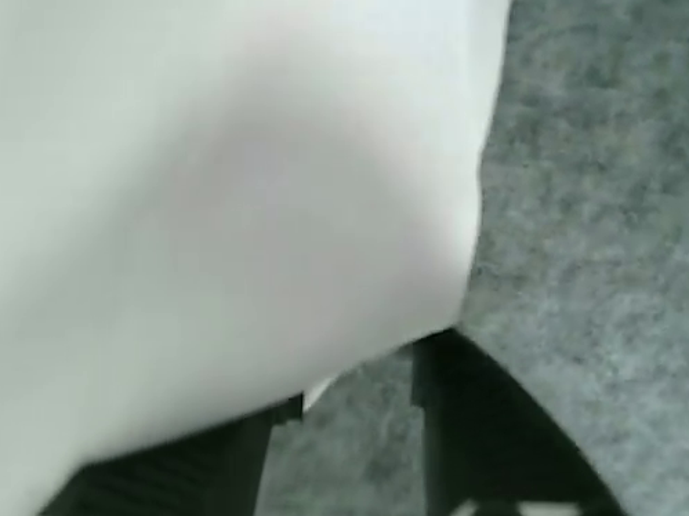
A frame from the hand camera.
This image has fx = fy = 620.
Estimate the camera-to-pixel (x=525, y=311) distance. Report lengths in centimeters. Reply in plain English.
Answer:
Around 12.5 centimeters.
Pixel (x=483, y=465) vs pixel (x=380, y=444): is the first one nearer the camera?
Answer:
Yes.
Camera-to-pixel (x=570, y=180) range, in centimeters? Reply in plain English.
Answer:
Roughly 11.0 centimeters.
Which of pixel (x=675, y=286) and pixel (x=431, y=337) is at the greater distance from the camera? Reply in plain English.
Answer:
Pixel (x=431, y=337) is the more distant one.
